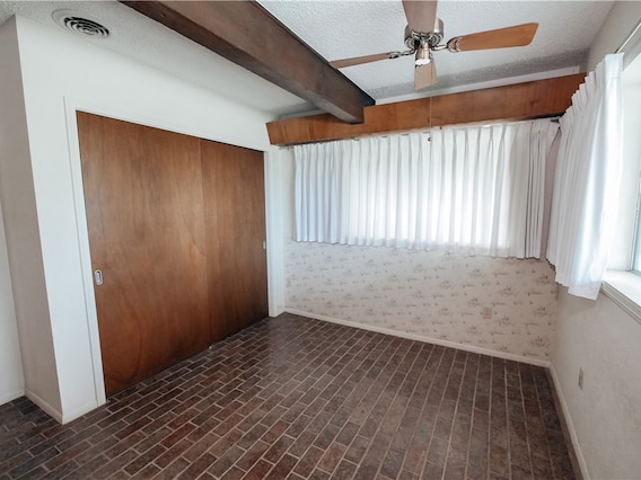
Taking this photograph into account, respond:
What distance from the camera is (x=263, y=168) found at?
3.63 metres

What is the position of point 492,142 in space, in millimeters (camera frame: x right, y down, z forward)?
(1540, -868, 2531)

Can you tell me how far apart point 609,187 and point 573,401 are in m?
1.36

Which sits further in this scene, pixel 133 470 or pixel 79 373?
pixel 79 373

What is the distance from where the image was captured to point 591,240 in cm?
141

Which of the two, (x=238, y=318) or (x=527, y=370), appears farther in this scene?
(x=238, y=318)

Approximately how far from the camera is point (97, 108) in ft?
6.89

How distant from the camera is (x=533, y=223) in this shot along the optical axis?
2434mm

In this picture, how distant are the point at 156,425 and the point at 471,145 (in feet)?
11.0

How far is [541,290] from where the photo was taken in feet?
8.32

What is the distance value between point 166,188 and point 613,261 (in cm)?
322

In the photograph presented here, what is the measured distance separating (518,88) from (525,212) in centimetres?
102

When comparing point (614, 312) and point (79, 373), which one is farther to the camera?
point (79, 373)

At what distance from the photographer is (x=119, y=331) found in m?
2.34

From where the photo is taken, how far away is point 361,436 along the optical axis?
1.87 meters

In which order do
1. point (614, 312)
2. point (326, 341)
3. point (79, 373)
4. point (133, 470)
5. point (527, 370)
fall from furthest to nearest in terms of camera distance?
point (326, 341), point (527, 370), point (79, 373), point (133, 470), point (614, 312)

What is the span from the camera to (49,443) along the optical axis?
1.89m

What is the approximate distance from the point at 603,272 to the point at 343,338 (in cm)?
237

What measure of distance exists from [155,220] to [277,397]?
1761 millimetres

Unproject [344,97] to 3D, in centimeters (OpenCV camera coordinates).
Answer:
(22, -127, 258)

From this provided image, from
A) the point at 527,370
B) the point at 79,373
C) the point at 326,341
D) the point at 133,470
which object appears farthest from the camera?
the point at 326,341

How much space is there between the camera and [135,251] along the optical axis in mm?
2404

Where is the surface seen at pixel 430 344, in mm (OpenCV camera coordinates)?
(1179, 1110, 3048)
